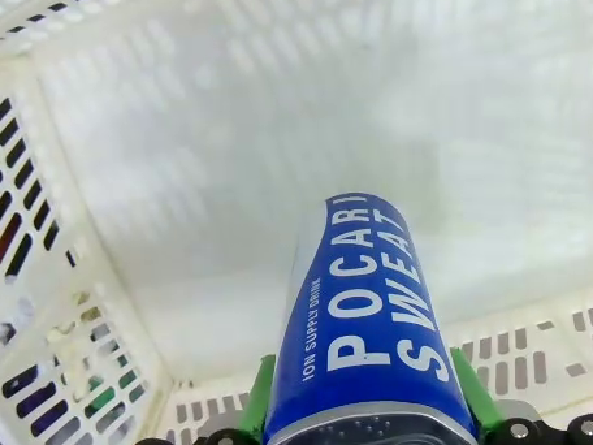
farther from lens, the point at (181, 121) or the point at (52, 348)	The point at (181, 121)
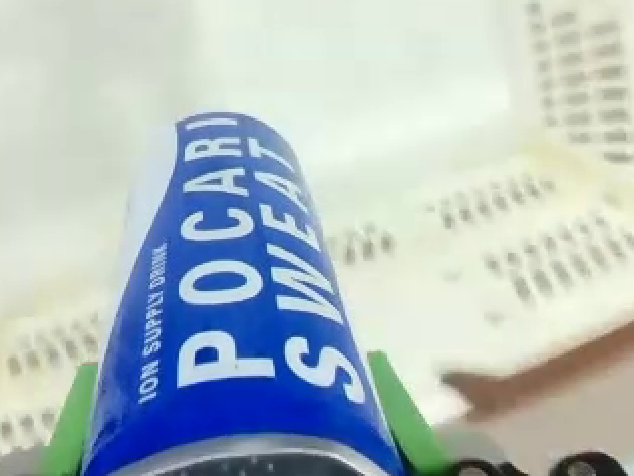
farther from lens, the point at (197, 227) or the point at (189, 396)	The point at (197, 227)
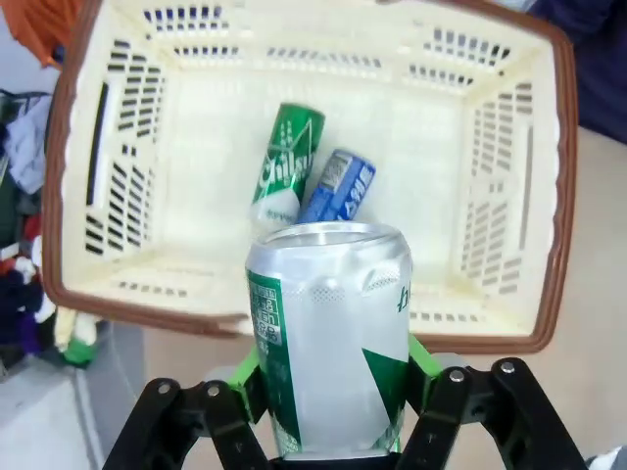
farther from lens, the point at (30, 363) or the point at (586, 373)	The point at (30, 363)
